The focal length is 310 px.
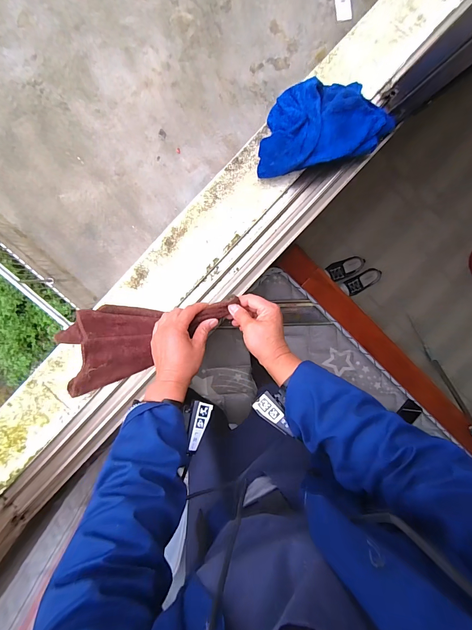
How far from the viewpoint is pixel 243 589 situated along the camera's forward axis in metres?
0.212

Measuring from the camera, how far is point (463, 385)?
176.1cm

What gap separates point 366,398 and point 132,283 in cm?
40.4

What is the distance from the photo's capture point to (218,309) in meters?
0.456

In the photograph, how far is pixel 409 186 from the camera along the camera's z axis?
1.575m

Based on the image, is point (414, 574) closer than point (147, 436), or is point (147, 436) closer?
point (414, 574)

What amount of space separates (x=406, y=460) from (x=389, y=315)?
147.9cm

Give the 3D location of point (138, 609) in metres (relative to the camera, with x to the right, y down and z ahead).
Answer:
(-0.080, 0.240, 0.251)

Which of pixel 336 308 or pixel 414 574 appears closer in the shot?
pixel 414 574

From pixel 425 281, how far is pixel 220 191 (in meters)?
1.476

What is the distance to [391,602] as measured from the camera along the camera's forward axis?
6.46 inches

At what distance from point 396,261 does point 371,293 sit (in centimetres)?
20.5

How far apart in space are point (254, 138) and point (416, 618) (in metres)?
0.589

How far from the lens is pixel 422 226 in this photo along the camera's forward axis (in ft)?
5.052

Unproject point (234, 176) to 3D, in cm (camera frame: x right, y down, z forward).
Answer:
(-0.2, -23.8, 52.9)

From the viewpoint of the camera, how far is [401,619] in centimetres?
15.5

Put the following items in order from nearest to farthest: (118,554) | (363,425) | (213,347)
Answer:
(118,554), (363,425), (213,347)

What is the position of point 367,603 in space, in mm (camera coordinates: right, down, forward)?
(72, 159, 169)

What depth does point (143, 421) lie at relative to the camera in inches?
14.42

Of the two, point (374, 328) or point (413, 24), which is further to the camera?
point (374, 328)

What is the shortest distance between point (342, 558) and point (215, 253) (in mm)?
439

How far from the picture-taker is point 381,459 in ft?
1.030

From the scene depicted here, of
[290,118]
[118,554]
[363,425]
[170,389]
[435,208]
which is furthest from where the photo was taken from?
[435,208]
